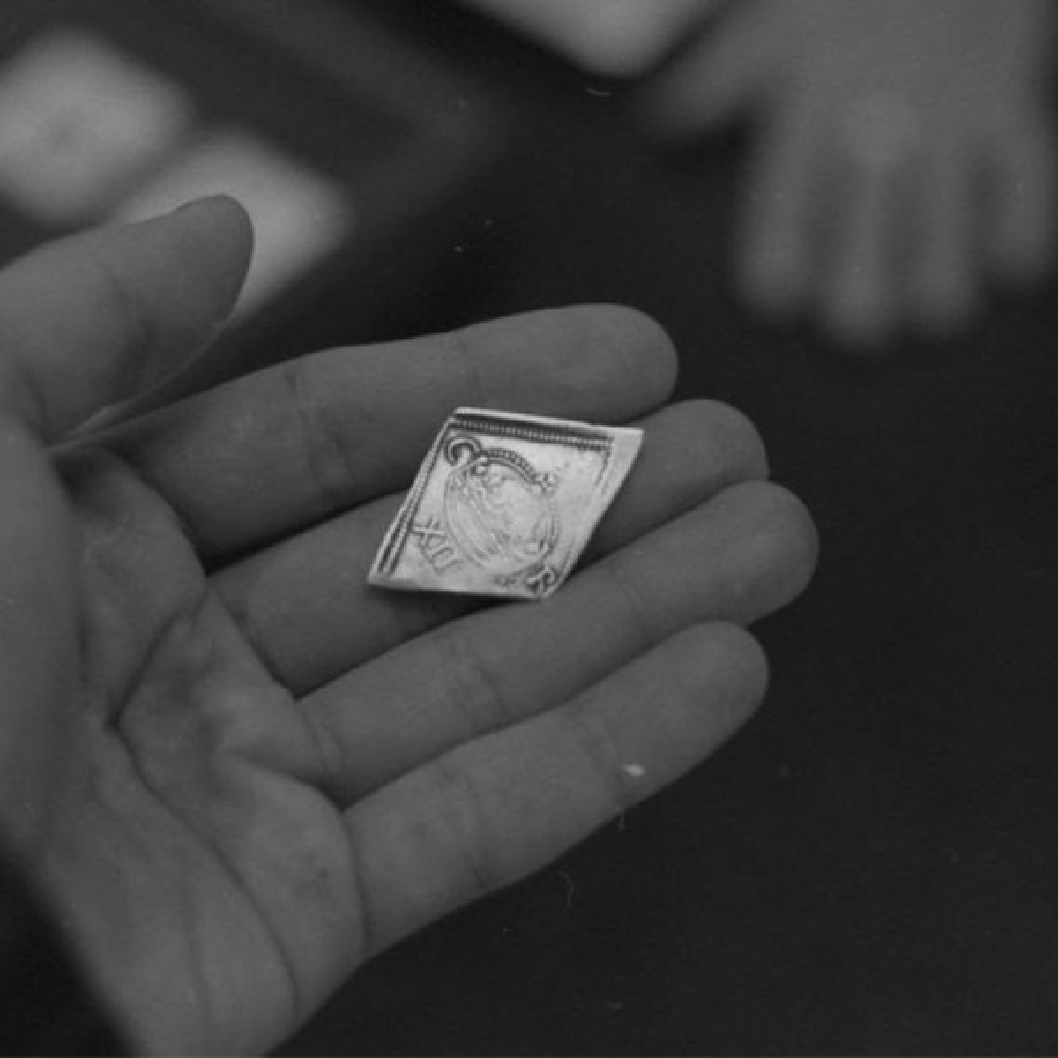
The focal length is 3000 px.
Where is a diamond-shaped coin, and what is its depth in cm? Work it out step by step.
Position in the image: (505, 503)
Opposite edges: (367, 577), (639, 432)
Apparent size = √((639 − 367)² + (577 − 432)²) = 308 px
Actual size ≈ 4.0 cm
Depth = focal length × actual size / apparent size = 3000 × 4.0 / 308 = 39.0 cm
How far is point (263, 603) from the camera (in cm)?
38.2
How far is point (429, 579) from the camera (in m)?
0.384
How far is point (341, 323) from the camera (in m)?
0.443
